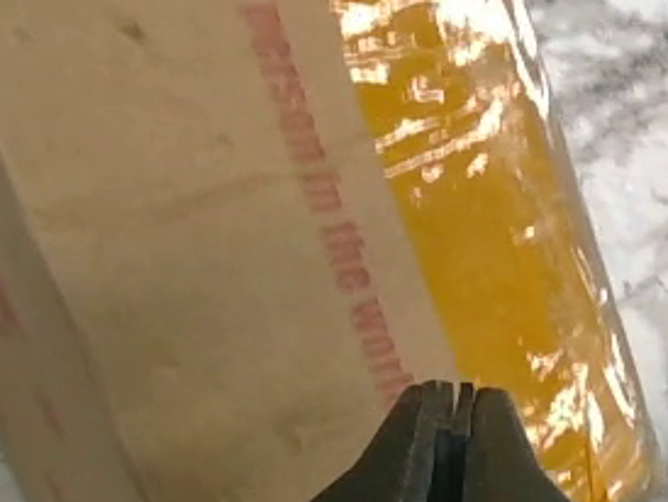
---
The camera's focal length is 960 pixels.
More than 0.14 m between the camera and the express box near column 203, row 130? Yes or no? Yes.
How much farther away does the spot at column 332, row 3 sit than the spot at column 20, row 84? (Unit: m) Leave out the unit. 0.027
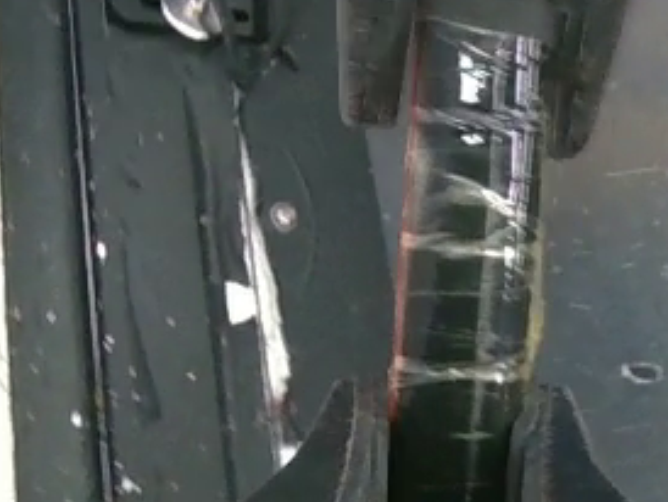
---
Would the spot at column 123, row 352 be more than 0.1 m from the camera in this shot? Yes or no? Yes.
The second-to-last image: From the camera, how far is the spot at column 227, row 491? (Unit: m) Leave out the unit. 0.184
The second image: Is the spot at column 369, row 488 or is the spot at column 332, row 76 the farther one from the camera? spot at column 332, row 76
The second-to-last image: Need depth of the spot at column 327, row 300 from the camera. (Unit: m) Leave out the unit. 0.196
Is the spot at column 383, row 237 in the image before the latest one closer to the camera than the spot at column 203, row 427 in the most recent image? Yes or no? Yes.
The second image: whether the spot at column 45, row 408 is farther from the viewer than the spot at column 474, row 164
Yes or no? Yes.
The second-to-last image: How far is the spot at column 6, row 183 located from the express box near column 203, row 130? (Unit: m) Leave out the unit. 0.036
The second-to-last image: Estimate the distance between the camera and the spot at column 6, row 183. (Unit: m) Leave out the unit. 0.174
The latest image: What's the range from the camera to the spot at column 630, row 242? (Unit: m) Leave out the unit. 0.497
